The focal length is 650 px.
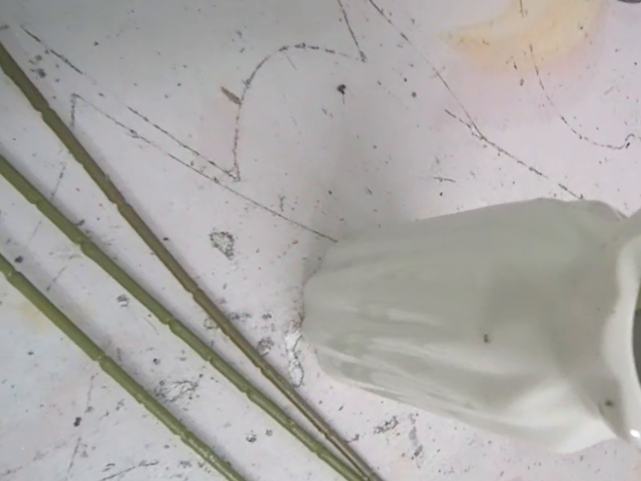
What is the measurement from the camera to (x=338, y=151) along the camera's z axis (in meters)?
0.286

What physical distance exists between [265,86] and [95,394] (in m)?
0.118

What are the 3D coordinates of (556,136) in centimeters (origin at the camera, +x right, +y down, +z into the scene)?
(12.1, -5.1, 32.1)

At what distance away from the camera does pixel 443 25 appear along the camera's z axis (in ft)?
0.994

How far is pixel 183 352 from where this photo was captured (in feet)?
0.868

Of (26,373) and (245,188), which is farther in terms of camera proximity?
(245,188)

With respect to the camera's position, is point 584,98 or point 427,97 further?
point 584,98

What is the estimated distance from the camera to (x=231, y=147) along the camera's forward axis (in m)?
0.273

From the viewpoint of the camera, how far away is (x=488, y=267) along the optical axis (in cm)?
14.9

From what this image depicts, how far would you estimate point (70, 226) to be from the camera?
0.250 m

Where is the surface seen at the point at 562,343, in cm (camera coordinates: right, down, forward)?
(4.8, 2.0, 12.4)

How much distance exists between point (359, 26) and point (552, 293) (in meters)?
0.191

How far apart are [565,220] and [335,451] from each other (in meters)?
0.168

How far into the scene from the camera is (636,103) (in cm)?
34.0

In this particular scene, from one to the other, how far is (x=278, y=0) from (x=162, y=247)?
0.101 m

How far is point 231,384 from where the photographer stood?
26.9 centimetres

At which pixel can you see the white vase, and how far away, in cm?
[480, 334], 14.4 cm
